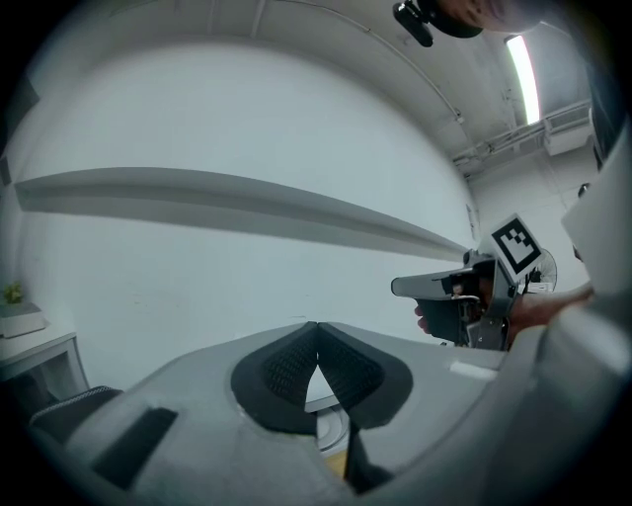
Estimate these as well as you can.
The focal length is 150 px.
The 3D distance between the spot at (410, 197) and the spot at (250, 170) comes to 36 in.
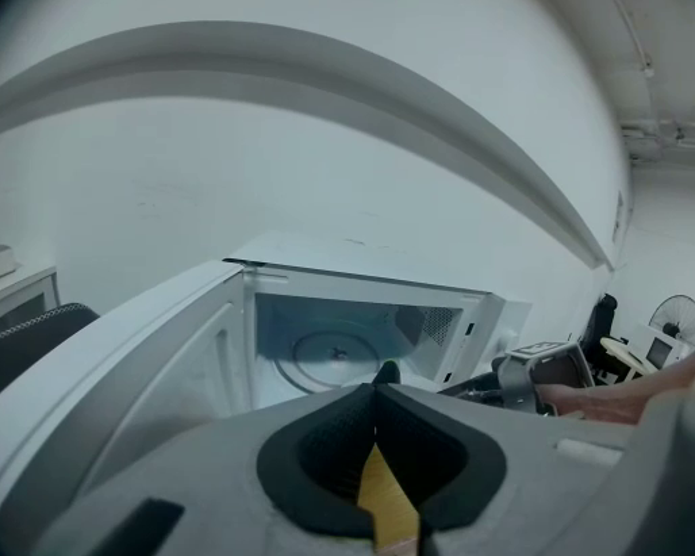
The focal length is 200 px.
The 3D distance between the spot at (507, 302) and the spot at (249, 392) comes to 15 in.
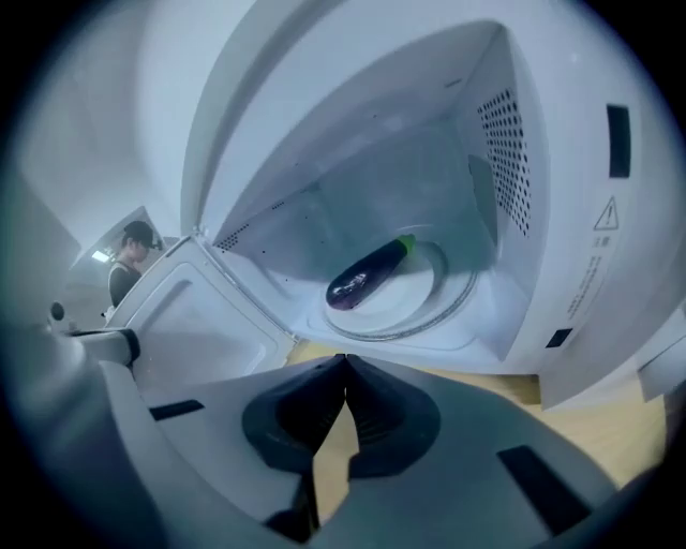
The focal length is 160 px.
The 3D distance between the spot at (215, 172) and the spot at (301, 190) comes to 9 in.
